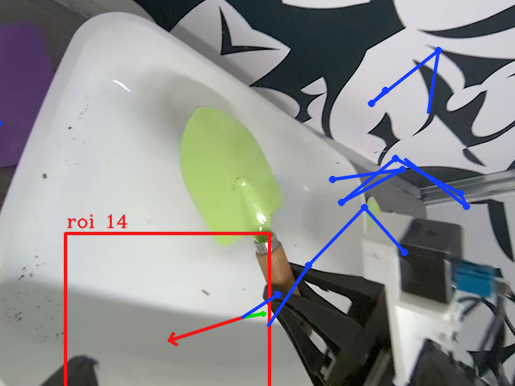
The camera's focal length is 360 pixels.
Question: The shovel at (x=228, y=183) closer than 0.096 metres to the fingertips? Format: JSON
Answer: {"answer": false}

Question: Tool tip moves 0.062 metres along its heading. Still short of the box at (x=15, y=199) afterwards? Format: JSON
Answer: {"answer": true}

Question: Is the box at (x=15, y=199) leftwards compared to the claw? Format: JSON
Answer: {"answer": true}

